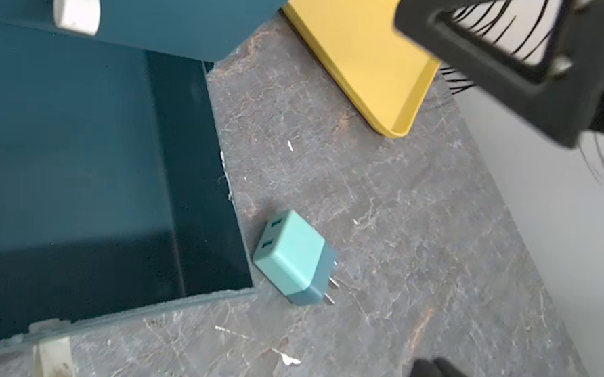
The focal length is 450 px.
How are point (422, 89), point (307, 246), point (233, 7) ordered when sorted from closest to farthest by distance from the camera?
point (233, 7)
point (307, 246)
point (422, 89)

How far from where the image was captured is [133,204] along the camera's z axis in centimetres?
25.5

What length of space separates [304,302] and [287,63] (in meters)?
0.200

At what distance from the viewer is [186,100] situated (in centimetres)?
25.3

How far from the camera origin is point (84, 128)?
0.796 feet

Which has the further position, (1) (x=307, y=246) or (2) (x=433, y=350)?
(2) (x=433, y=350)

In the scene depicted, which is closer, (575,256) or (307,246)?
(307,246)

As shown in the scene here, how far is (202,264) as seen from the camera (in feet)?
0.832

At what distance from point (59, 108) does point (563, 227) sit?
24.25 inches

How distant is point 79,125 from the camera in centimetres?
24.1

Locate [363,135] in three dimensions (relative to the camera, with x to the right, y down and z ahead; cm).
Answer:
(5.5, -5.1, 46.2)

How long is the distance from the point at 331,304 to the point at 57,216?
0.678ft

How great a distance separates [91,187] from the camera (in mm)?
238

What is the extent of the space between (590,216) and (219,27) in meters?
0.574

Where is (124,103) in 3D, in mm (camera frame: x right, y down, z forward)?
(-111, -50, 266)

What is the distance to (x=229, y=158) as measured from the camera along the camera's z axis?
32.6cm

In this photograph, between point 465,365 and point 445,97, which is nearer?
point 465,365

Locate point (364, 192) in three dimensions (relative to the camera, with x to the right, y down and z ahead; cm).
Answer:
(5.0, 0.1, 43.1)

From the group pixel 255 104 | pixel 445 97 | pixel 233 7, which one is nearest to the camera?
pixel 233 7

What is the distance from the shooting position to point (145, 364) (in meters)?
0.239

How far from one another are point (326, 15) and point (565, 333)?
0.420 m

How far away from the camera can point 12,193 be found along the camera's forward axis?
20.6cm

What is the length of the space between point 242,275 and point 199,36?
112 millimetres
